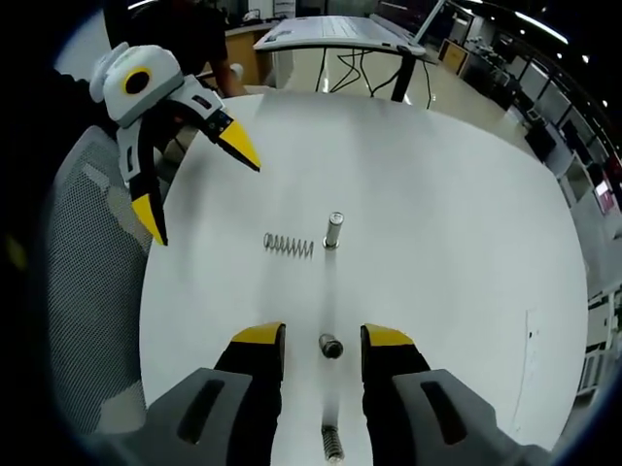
depth of point 201,263
Measure in m. Answer in a sentence.
The distance from the camera to point 201,263 is 0.205 meters.
camera to point 275,265 longer than camera to point 244,339? Answer yes or no.
yes
What is the depth value of point 467,364? Measure in m. Answer in a sentence.
The distance between the camera and point 467,364 comes out to 0.167 meters.
Depth reading at point 331,112? Measure in m. Answer in a sentence.
The photo places point 331,112 at a depth of 0.317 meters.
How far does point 370,310 lie from the point of view of this shot? Measure in m. Answer in a sentence.
Point 370,310 has a depth from the camera of 0.195 meters.
